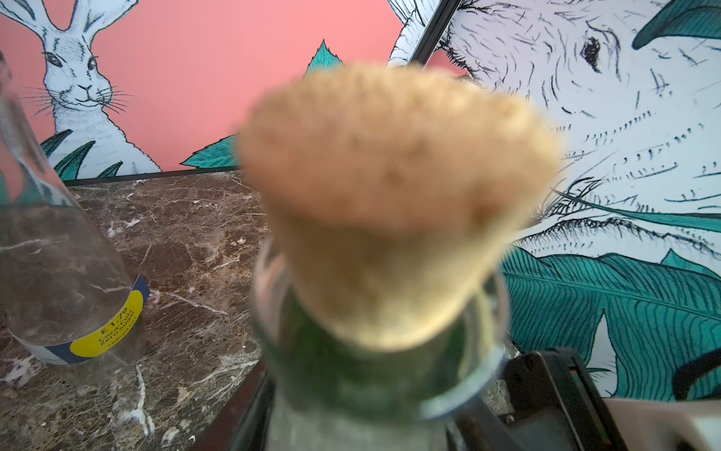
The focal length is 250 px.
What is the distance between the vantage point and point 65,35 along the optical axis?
308 mm

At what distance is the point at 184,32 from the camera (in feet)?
1.232

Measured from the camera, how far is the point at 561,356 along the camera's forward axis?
0.145 metres

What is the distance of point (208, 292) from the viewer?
0.378 m

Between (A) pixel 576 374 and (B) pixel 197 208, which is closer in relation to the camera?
(A) pixel 576 374

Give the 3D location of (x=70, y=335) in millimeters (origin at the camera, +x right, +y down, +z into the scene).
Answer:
(-216, 83, 192)

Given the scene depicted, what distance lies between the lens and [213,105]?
473 mm

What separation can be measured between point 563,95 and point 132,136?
804 mm

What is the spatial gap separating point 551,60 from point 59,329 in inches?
31.04

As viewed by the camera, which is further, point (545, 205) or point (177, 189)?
point (545, 205)

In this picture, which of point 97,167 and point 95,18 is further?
point 97,167

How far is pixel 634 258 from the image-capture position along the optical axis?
476mm

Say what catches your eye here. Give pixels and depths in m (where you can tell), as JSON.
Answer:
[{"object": "yellow label", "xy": [109, 331], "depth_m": 0.214}, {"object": "cork", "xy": [398, 203]}]

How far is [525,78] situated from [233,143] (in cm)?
64.7

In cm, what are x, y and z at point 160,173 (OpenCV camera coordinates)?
(-37.3, -8.2, 48.6)

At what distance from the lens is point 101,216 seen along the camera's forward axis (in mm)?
379

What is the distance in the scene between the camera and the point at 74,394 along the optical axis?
0.866ft

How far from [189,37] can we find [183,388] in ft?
1.496
